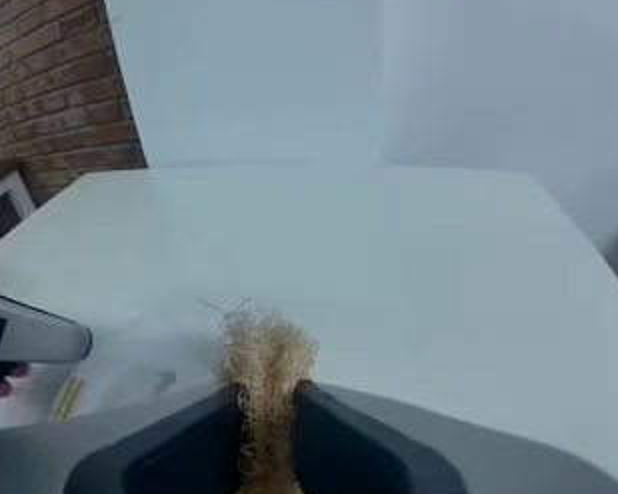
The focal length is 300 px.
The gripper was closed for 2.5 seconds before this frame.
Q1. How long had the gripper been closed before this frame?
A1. 2.5 seconds

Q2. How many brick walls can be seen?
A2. One

Q3. Camera-to-point at <139, 7> range, in centimetres? A rough figure will do. Number only.
A3. 32

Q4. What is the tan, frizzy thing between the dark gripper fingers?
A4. A bundle of tangled fibres

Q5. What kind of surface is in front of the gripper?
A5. It is a plain, smooth white tabletop.

